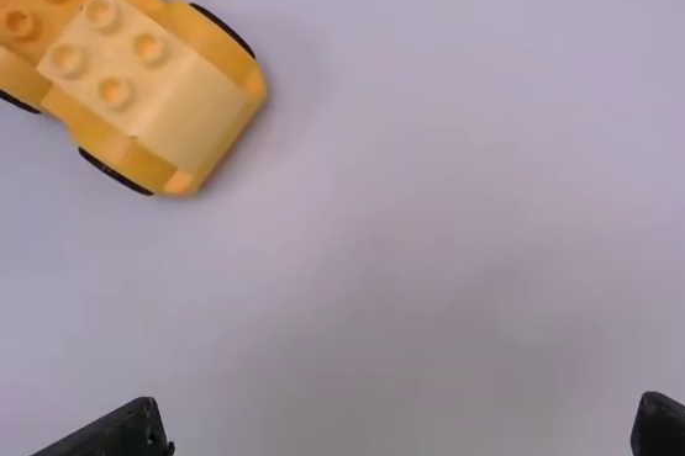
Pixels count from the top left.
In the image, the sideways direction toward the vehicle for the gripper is left.
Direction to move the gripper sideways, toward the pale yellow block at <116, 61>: left.
